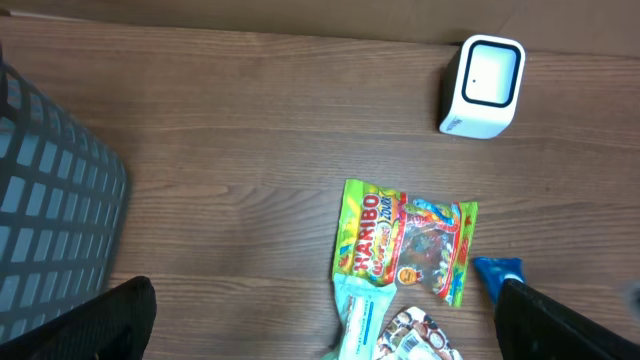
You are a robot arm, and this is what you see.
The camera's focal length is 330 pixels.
the depth at the spot at pixel (306, 57) (mm)?
Answer:
516 mm
the depth at the spot at pixel (188, 77) (mm)?
Answer:
496 mm
the depth at the spot at pixel (125, 275) (mm)?
Answer:
427 mm
the depth at the spot at pixel (340, 270) (mm)?
Answer:
424 mm
the depth at the spot at pixel (334, 39) (mm)?
Answer:
526 mm
the depth at the spot at pixel (279, 23) (mm)?
Answer:
505 mm
From the camera, how far is the spot at pixel (518, 23) (mm)?
Answer:
487 mm
